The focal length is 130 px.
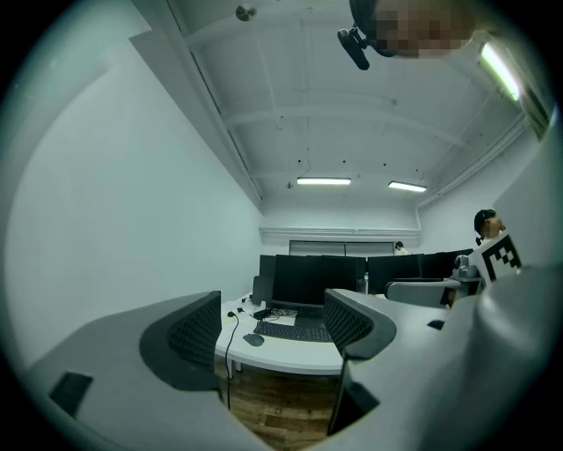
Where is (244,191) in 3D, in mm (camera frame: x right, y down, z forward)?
(-847, -864, 3181)

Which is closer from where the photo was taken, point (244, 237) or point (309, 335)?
point (309, 335)

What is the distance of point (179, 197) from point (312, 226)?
11.004ft

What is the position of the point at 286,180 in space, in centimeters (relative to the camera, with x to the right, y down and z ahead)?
(20.2, -130.2, 361.3)

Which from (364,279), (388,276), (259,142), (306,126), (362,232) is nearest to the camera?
(388,276)

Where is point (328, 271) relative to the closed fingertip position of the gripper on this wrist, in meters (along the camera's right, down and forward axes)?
(0.305, 0.235, 0.679)

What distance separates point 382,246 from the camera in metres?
3.694

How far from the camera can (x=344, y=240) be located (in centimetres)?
370.5

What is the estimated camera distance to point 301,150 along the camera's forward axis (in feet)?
8.816

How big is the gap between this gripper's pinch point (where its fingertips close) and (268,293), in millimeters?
996

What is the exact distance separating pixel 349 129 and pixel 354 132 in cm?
14.0

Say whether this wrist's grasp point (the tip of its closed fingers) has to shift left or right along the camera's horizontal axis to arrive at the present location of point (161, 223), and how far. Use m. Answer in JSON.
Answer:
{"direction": "left", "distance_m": 1.056}

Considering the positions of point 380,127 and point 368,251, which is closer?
point 380,127

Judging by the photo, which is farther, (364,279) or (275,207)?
(275,207)

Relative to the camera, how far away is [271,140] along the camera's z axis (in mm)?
2510

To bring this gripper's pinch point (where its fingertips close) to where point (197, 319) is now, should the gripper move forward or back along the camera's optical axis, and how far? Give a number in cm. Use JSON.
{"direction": "back", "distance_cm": 5.5}

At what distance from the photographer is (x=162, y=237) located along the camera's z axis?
0.963 meters

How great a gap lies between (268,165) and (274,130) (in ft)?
3.228

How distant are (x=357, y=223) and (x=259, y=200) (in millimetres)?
3130

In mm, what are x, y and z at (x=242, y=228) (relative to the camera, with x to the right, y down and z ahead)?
(-767, 46, 2710)

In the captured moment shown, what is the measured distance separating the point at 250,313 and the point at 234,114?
286.0 centimetres

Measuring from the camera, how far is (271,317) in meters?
0.786

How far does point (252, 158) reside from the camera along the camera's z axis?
304.0cm

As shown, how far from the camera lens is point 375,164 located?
2.670 metres

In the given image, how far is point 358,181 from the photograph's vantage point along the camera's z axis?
321.4cm

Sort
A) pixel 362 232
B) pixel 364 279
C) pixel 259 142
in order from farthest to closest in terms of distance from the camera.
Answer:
1. pixel 362 232
2. pixel 259 142
3. pixel 364 279

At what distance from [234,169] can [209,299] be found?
3.041 m
